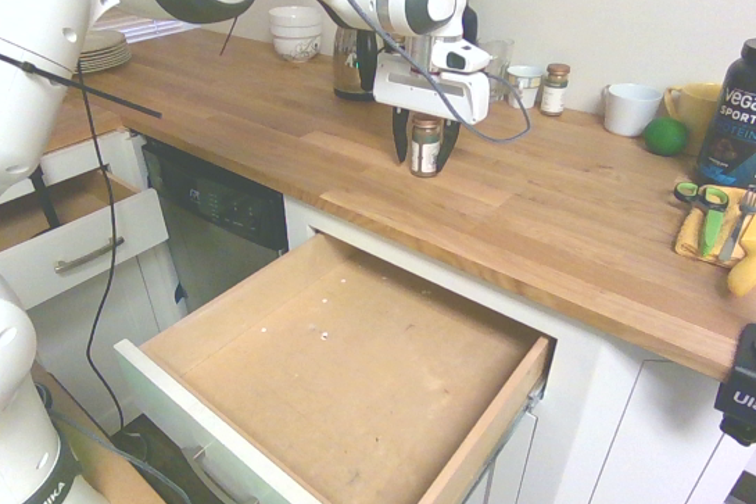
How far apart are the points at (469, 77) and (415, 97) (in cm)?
10.7
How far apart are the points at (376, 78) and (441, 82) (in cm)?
12.3
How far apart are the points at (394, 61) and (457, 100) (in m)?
0.13
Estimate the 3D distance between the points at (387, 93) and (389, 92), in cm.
0.4
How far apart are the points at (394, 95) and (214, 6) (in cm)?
53.0
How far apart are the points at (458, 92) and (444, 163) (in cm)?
12.0
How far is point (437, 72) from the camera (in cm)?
83.2
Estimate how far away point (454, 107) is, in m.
0.84
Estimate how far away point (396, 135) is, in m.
0.93
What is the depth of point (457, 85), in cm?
82.4
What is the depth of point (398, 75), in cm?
88.2
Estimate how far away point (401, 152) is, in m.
0.94
